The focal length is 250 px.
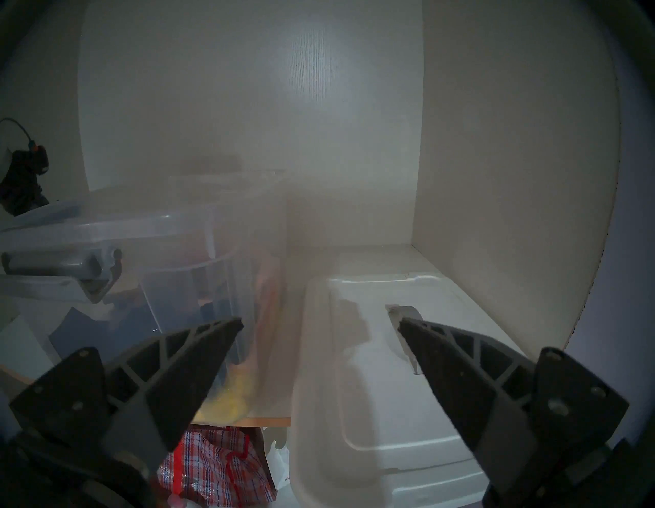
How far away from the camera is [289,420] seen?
0.245 m

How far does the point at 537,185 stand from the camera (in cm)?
28.2

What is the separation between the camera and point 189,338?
8.0 centimetres

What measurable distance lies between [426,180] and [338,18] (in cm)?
45.1

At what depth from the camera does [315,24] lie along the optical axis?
0.518 m

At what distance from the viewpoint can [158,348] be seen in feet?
0.243

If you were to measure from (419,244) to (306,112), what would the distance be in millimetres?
455

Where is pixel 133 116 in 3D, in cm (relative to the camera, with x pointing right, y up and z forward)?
(-50.9, 35.5, 57.1)

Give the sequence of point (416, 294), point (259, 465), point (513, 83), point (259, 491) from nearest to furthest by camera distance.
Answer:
point (513, 83) → point (416, 294) → point (259, 491) → point (259, 465)

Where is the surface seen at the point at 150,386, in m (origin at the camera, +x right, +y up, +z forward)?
(-0.046, -0.036, 0.057)

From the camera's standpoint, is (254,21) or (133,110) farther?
(133,110)

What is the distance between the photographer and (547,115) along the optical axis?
0.245 m

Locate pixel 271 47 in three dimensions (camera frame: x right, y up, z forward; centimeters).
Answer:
(-12.5, 48.6, 53.6)

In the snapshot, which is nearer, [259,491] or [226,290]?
[226,290]

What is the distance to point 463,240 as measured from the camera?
47.0cm

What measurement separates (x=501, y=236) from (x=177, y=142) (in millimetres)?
752

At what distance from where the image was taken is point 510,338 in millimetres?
339

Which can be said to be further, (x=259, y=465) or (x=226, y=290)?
(x=259, y=465)

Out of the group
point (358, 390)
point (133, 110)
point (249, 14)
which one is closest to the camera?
point (358, 390)

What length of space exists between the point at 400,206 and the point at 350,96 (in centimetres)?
31.7

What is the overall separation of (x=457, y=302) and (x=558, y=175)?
25.5cm

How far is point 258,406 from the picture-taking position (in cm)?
25.6

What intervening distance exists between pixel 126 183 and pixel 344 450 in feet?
2.669
